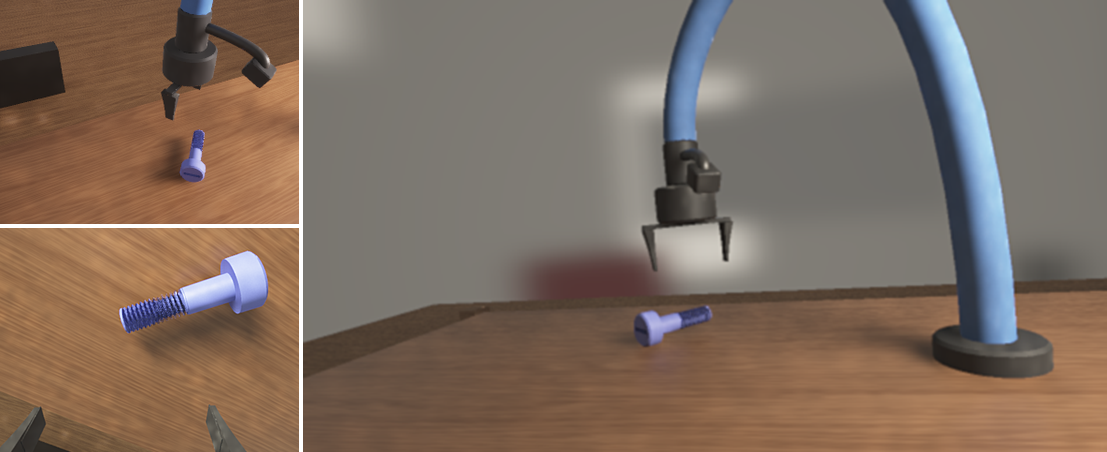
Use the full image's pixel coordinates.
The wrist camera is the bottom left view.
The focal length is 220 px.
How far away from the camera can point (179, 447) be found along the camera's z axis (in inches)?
10.11

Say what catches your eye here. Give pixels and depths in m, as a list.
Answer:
- bolt [206, 293]: 0.146 m

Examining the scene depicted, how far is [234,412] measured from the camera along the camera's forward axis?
0.233 m

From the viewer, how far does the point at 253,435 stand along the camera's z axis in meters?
0.250

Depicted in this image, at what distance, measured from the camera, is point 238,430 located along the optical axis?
246mm

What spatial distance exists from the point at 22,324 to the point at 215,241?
165 mm

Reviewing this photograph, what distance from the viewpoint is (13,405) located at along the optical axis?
1323mm

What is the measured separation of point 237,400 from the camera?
0.226 meters

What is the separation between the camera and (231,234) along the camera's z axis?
0.156m

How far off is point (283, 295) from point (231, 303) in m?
0.049

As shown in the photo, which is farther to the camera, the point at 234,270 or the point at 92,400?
the point at 92,400

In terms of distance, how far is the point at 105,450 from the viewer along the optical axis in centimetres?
152.0

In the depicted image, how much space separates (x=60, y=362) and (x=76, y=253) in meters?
0.098

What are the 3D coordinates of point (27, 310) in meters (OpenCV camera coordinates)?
(-0.100, -0.024, 0.178)

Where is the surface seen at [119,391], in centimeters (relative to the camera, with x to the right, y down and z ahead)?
(-2.9, 5.1, 21.9)

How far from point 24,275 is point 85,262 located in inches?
1.92

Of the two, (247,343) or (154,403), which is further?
(154,403)
